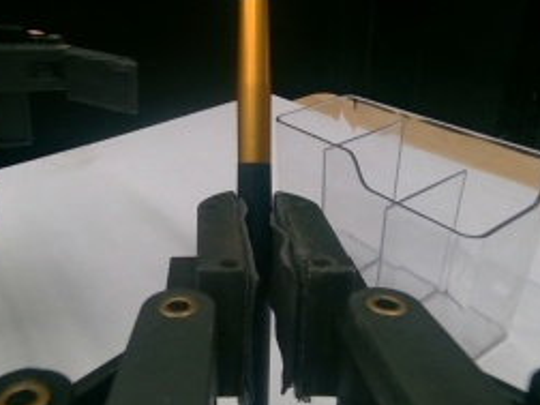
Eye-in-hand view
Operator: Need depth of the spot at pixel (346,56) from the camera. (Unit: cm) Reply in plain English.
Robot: The depth of the spot at pixel (346,56) is 150.1 centimeters.
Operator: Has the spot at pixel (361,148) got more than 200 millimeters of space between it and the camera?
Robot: yep
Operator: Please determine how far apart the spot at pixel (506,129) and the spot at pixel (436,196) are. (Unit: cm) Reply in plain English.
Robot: Going straight from the spot at pixel (506,129) to the spot at pixel (436,196) covers 144.4 centimeters.
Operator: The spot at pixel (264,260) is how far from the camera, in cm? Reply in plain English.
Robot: Looking through the camera, the spot at pixel (264,260) is about 8.9 centimeters away.
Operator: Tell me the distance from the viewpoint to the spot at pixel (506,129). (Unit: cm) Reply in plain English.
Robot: The estimated depth of the spot at pixel (506,129) from the camera is 151.6 centimeters.
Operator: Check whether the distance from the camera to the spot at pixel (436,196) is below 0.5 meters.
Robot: yep
